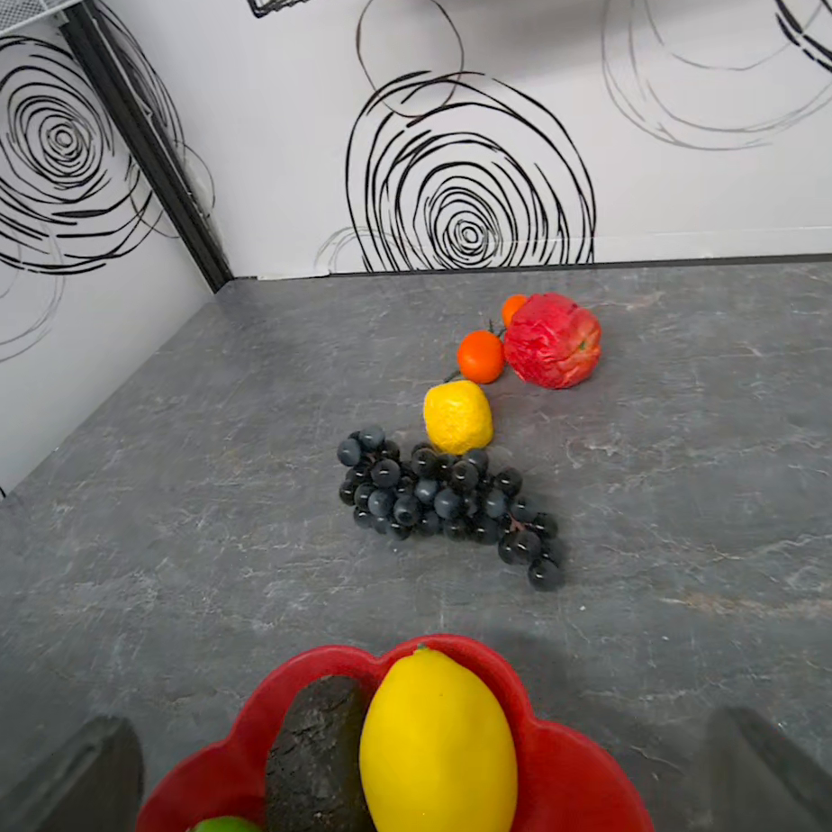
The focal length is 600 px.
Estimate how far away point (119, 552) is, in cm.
53.2
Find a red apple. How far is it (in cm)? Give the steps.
Pixel: (556, 329)
Edges: (510, 321), (596, 364)
Size in the image = sqrt((596 - 510)^2 + (364 - 321)^2) = 96 px
Physical size: about 7.4 cm
Depth = focal length * physical size / size in the image = 600 * 7.4 / 96 = 46.2 cm
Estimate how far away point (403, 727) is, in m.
0.264
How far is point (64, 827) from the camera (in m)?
0.077
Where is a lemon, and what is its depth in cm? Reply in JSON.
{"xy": [436, 734], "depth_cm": 25.8}
